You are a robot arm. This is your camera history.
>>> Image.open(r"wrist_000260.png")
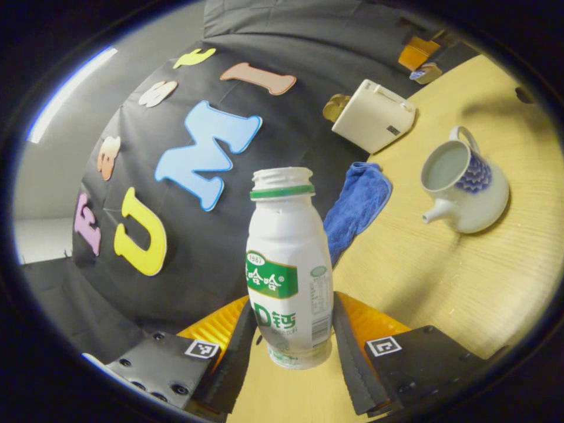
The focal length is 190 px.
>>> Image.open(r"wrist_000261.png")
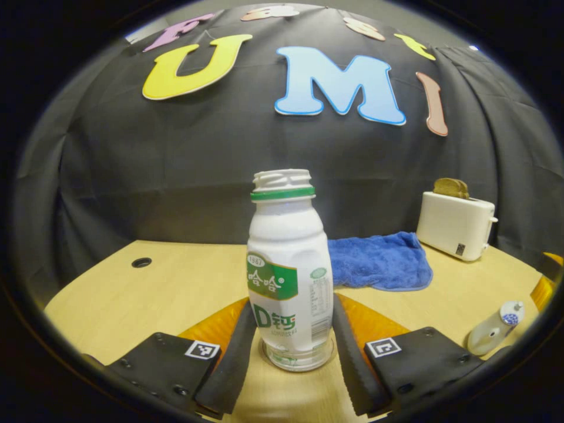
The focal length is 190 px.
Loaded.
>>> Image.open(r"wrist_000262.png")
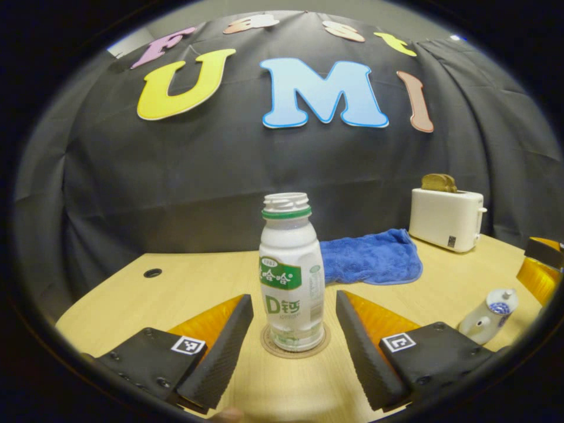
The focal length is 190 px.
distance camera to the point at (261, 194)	472 mm
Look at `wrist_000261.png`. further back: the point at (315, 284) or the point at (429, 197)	The point at (429, 197)
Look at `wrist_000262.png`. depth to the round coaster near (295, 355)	164 mm
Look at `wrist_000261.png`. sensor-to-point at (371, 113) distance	398 mm
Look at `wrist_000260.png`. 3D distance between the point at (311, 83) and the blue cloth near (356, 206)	571 mm
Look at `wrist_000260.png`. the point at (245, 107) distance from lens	568 mm
